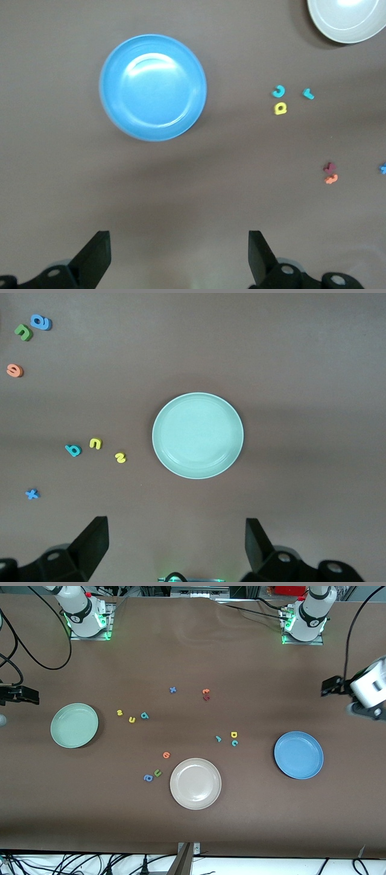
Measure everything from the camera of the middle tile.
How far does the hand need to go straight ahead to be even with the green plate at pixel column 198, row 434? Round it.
37 cm
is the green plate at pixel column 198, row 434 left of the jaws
no
